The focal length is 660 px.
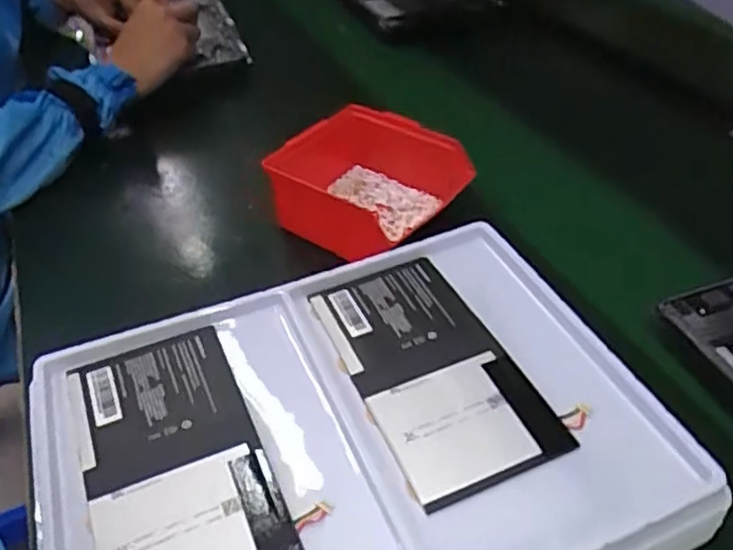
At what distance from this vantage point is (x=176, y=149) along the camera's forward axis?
707 millimetres

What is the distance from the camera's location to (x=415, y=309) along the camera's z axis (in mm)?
433

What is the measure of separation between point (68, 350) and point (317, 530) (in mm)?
196

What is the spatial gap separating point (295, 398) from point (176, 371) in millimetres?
79

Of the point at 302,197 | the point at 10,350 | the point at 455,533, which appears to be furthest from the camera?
the point at 10,350

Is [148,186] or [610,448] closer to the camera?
[610,448]

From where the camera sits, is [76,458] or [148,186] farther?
[148,186]

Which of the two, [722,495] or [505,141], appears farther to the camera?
[505,141]

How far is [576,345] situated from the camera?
39.6cm

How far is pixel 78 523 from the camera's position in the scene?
0.329 m

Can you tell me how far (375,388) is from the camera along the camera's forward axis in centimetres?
38.7

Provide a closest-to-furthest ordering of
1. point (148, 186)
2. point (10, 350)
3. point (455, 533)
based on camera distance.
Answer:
point (455, 533)
point (148, 186)
point (10, 350)

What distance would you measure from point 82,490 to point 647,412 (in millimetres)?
304

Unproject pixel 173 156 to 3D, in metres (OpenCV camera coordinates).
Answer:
(-0.206, -0.126, 0.700)

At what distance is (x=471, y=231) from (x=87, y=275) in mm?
427

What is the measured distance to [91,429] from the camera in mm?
369

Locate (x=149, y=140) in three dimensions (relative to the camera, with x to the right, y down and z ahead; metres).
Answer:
(-0.232, -0.144, 0.704)

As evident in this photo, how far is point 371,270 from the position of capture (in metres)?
0.458

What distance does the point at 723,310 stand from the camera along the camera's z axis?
45.9 cm

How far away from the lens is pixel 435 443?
1.165ft

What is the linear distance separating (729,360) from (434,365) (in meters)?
0.196

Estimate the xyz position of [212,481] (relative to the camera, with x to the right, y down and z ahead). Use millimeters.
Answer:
(-81, 108, 345)

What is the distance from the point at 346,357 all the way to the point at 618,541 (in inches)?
7.04
